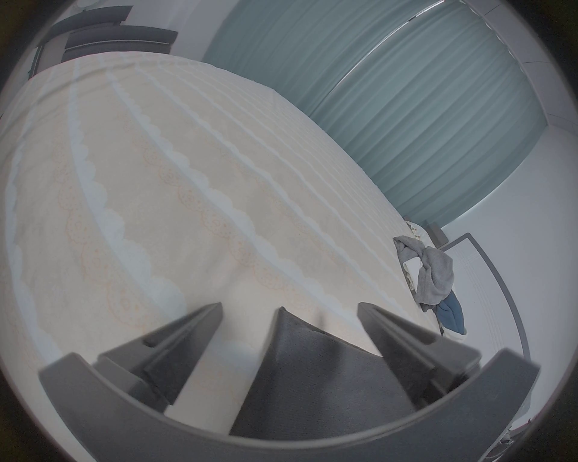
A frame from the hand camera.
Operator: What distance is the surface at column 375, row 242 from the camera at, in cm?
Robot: 30.9cm
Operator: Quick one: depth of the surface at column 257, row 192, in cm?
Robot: 16.0cm
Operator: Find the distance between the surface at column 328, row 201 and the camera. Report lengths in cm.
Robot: 26.1cm
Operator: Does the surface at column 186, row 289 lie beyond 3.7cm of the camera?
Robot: Yep
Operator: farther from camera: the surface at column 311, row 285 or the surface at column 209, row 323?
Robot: The surface at column 311, row 285
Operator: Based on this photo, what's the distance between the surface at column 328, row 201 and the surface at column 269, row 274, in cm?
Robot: 18.6cm
